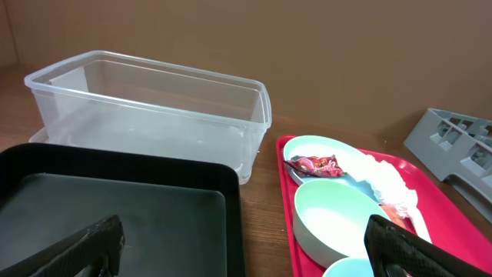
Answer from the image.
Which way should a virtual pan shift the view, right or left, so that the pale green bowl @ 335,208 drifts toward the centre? Right.
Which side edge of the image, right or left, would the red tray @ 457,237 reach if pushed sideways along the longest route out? Left.
